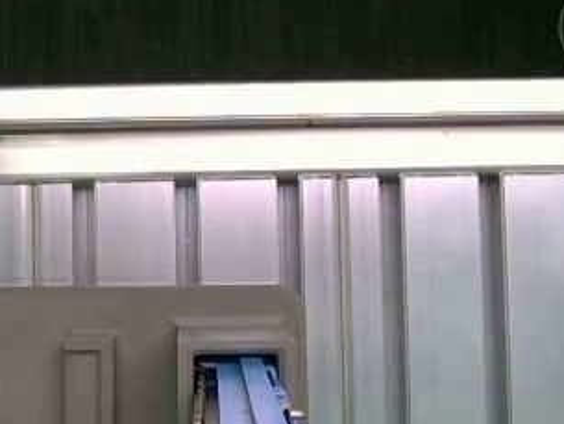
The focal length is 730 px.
Between the spot at (126, 80) and the spot at (174, 137), the more distant from the lens is the spot at (126, 80).
Checking the spot at (89, 108) against the spot at (294, 30), the farther from the camera turns out to be the spot at (294, 30).
Weighing the spot at (219, 291) against the spot at (466, 24) for camera distance, the nearer is the spot at (219, 291).
The depth of the spot at (56, 415) is 26.5cm.
